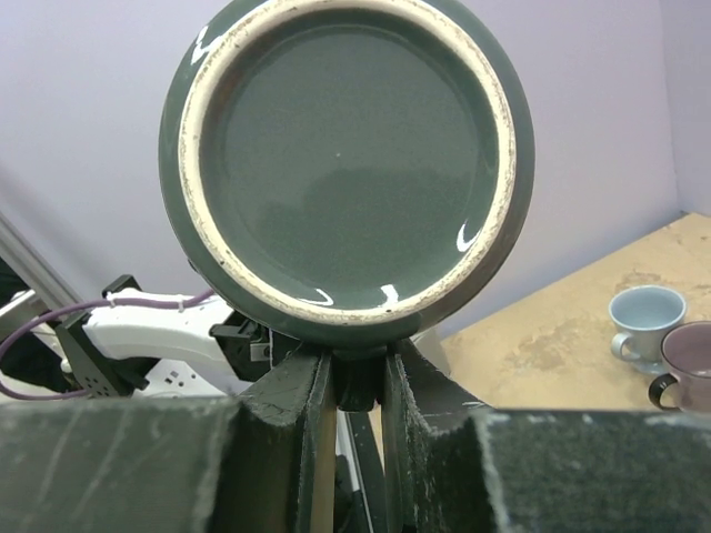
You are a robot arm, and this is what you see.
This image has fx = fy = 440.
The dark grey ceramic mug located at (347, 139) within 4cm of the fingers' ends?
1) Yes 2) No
2
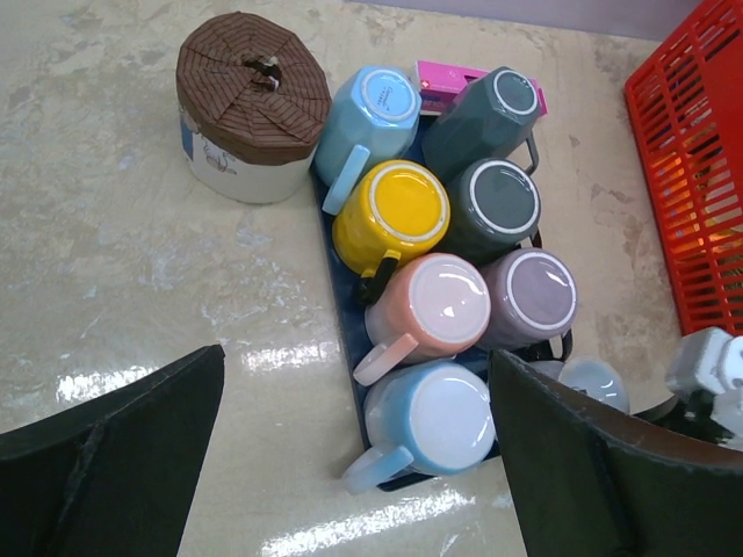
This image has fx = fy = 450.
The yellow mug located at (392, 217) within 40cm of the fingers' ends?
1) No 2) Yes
2
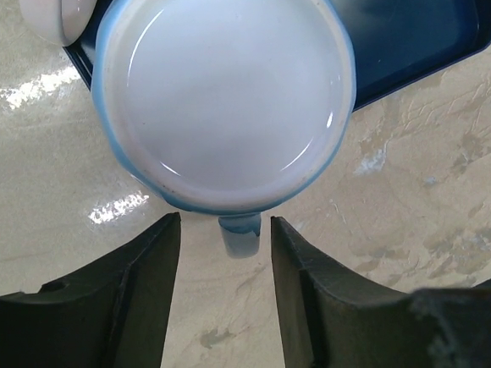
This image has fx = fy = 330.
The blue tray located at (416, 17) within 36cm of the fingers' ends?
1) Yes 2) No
1
